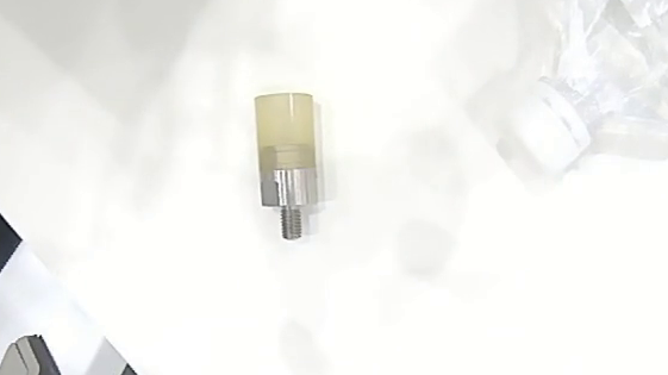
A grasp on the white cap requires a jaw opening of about 3.2 centimetres.
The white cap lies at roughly 20.6 centimetres from the camera.
